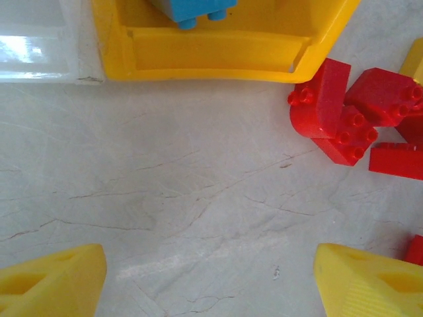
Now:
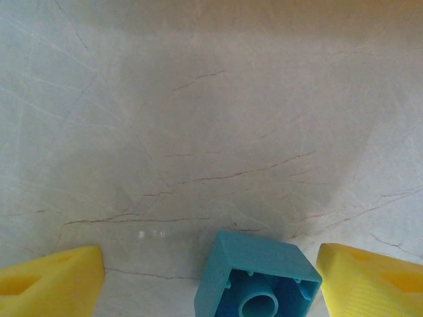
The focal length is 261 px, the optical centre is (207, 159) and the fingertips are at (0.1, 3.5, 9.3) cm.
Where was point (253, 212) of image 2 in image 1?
[171, 186]
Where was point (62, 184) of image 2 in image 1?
[66, 176]
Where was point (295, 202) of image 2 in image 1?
[194, 179]
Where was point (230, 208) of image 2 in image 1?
[158, 184]
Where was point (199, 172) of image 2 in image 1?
[139, 165]
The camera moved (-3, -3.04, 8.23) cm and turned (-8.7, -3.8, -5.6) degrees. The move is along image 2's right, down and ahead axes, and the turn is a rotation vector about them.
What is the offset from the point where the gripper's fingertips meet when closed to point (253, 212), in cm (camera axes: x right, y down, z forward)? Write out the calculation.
In image 1: (171, 186)
Lens distortion: small
Without the rotation = (171, 186) rotated by (8.7, 3.8, 5.6) degrees = (188, 143)
Shift in y = 143 - 212 = -69 px
Pixels from centre = 143 - 159 = -16 px
Depth = (focal length * move down - pixels from centre * move ahead) / shift = (261 * (-3.04) - (-16) * 8.23) / (-69) = (-793.44 - (-131.68)) / (-69) = -661.76 / (-69) = 9.6 cm
Right of the camera = (x - centre x) * depth / focal length = (253 - 207) * 9.6 / 261 = 1.7 cm
Down from the camera = (y - centre y) * depth / focal length = (212 - 159) * 9.6 / 261 = 1.9 cm
Offset = (right, down, depth) - fingertips = (1.7, 1.9, 9.6) - (0.1, 3.5, 9.3) = (1.6, -1.6, 0.3) cm
Between the fingers? maybe
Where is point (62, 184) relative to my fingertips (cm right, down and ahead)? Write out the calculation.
In image 1: (66, 176)
Lens distortion: small
Without the rotation = (66, 176) rotated by (8.7, 3.8, 5.6) degrees = (88, 124)
Shift in y = 124 - 184 = -60 px
Pixels from centre = 124 - 159 = -35 px
Depth = (focal length * move down - pixels from centre * move ahead) / shift = (261 * (-3.04) - (-35) * 8.23) / (-60) = (-793.44 - (-288.05)) / (-60) = -505.39 / (-60) = 8.4 cm
Right of the camera = (x - centre x) * depth / focal length = (62 - 207) * 8.4 / 261 = -4.7 cm
Down from the camera = (y - centre y) * depth / focal length = (184 - 159) * 8.4 / 261 = 0.8 cm
Offset = (right, down, depth) - fingertips = (-4.7, 0.8, 8.4) - (0.1, 3.5, 9.3) = (-4.8, -2.7, -0.9) cm
Between the fingers? no
